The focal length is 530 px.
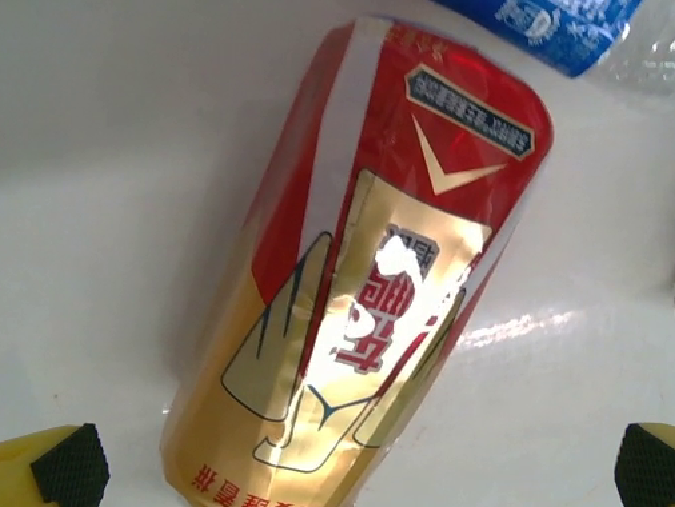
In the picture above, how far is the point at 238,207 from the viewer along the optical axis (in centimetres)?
18.1

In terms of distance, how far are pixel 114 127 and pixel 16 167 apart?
0.109 ft

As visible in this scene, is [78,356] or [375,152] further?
[78,356]

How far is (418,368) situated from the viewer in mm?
140

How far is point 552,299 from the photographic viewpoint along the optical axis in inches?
8.27

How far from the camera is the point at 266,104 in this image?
17.6 centimetres

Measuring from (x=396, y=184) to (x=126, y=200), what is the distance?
0.326 ft

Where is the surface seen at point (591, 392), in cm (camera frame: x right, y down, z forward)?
(11.0, 6.0, 22.3)

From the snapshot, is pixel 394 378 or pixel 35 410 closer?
pixel 394 378

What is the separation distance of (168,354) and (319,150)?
0.105m

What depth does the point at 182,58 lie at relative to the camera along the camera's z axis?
16.9cm

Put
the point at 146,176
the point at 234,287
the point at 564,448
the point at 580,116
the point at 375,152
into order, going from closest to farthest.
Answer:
the point at 375,152 → the point at 234,287 → the point at 146,176 → the point at 580,116 → the point at 564,448

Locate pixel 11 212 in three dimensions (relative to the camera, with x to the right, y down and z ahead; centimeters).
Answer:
(-10.6, -1.3, 17.1)

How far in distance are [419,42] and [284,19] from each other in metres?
0.069

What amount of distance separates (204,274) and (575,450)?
17.8 centimetres

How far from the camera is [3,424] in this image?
0.607 ft

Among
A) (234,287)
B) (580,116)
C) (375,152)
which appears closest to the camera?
(375,152)

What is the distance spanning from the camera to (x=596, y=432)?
229 millimetres

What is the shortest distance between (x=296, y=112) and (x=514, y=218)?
0.069 m

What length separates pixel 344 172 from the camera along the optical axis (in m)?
0.123

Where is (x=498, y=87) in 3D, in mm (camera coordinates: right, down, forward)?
(38, -40, 124)

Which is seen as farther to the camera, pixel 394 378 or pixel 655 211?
pixel 655 211

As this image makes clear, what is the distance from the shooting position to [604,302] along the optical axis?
0.704ft
